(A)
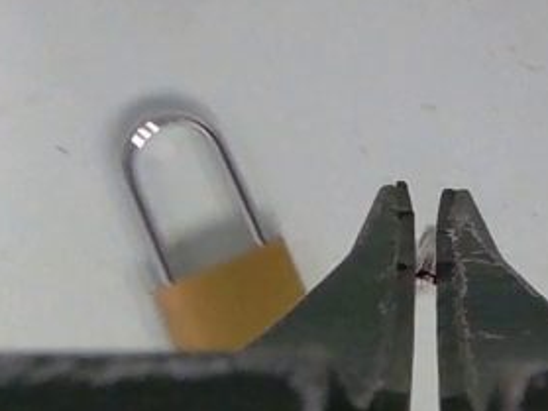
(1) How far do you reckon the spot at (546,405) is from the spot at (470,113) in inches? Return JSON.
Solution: {"answer_in": 14.2}
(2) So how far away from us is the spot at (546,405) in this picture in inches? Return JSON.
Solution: {"answer_in": 1.3}
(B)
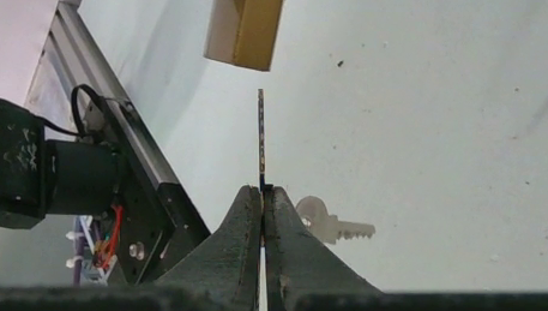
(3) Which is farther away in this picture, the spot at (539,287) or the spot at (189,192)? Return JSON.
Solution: {"answer": "spot at (189,192)"}
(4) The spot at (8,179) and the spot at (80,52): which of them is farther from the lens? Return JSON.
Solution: {"answer": "spot at (80,52)"}
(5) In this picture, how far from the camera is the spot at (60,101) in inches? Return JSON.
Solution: {"answer_in": 23.4}
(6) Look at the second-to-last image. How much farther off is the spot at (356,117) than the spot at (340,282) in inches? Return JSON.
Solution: {"answer_in": 11.0}
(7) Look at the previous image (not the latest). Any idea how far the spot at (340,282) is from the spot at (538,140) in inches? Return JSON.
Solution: {"answer_in": 11.8}
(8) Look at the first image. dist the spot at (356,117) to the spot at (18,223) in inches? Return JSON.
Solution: {"answer_in": 5.9}
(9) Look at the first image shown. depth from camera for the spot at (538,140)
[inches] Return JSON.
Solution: {"answer_in": 14.9}
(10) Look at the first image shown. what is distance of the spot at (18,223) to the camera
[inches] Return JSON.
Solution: {"answer_in": 15.2}
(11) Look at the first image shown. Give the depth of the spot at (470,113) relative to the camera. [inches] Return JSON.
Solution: {"answer_in": 15.0}
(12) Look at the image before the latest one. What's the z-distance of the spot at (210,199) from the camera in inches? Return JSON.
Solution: {"answer_in": 15.0}
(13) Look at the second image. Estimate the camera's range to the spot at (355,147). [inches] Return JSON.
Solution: {"answer_in": 10.7}
